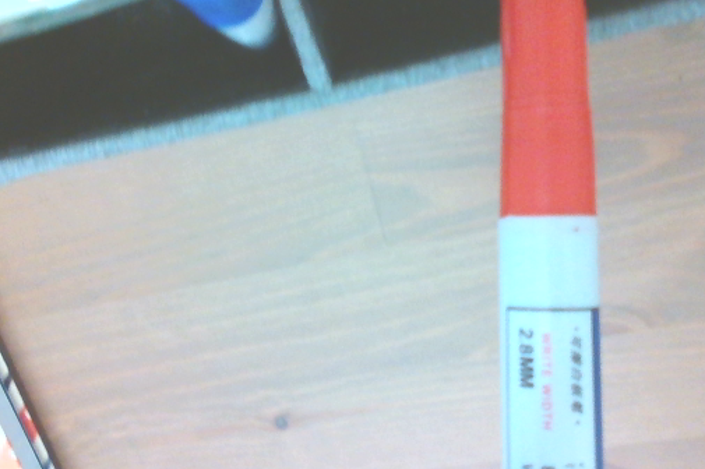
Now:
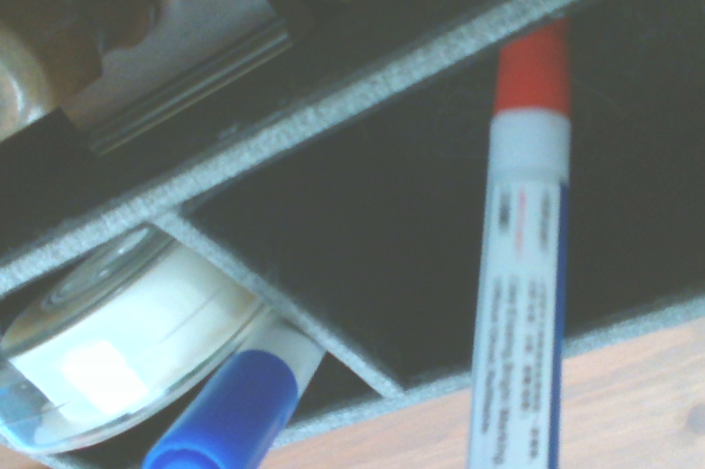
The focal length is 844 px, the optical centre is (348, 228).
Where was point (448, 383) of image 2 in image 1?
[378, 79]
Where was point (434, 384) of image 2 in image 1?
[364, 79]
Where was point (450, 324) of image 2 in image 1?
[378, 52]
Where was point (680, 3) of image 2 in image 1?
out of view
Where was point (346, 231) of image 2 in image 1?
out of view
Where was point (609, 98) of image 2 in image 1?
out of view
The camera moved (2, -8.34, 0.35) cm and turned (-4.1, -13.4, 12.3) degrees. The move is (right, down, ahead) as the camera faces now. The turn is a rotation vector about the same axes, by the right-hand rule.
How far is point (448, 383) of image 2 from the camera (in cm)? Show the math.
Same point in image 1: (378, 79)
Lens distortion: small
Corrected for the turn = (378, 79) rotated by (4.1, 13.4, -12.3) degrees = (540, -15)
Parallax in y = -15 − 383 = -398 px
Pixels from centre = -15 − 228 = -243 px
Depth = (focal length × move down − pixels from centre × move ahead) ÷ parallax = (844 × (-8.34) − (-243) × 0.35) ÷ (-398) = (-7038.96 − (-85.05)) ÷ (-398) = -6953.91 ÷ (-398) = 17.5 cm
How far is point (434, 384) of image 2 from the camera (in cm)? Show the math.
Same point in image 1: (364, 79)
Lens distortion: small
Corrected for the turn = (364, 79) rotated by (4.1, 13.4, -12.3) degrees = (526, -11)
Parallax in y = -11 − 384 = -395 px
Pixels from centre = -11 − 228 = -239 px
Depth = (focal length × move down − pixels from centre × move ahead) ÷ parallax = (844 × (-8.34) − (-239) × 0.35) ÷ (-395) = (-7038.96 − (-83.65)) ÷ (-395) = -6955.31 ÷ (-395) = 17.6 cm
